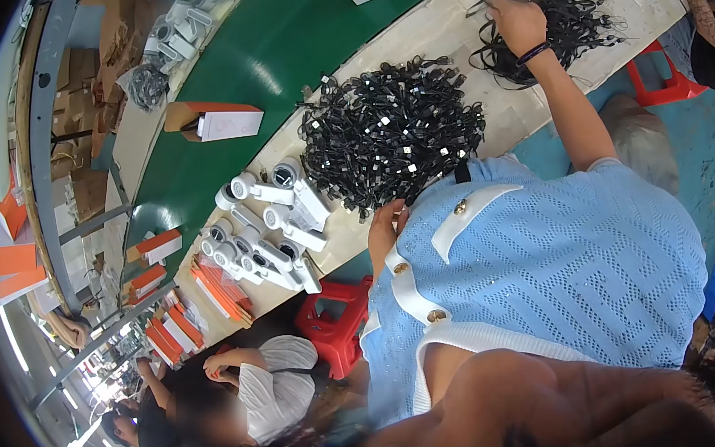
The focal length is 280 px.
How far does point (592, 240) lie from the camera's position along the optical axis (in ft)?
0.432

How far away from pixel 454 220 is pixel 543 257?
93mm

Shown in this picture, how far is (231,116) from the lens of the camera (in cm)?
52.7

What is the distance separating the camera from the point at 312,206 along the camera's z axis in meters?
0.626

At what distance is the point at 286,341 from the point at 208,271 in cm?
46.3

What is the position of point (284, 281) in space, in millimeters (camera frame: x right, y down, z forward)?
(-199, 157, 714)

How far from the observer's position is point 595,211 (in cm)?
14.2

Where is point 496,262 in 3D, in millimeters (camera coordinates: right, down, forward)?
(111, 33, 200)

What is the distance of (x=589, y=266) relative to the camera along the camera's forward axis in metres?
0.126

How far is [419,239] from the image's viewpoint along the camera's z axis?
0.286 meters

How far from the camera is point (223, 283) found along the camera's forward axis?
787mm

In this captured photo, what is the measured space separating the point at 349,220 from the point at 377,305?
324 mm

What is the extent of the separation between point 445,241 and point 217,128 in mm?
511

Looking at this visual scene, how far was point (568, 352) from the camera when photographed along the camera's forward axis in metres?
0.119

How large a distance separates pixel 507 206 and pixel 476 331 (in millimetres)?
103

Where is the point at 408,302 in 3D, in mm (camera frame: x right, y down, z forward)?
(47, 76, 252)

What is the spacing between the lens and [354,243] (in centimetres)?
64.1
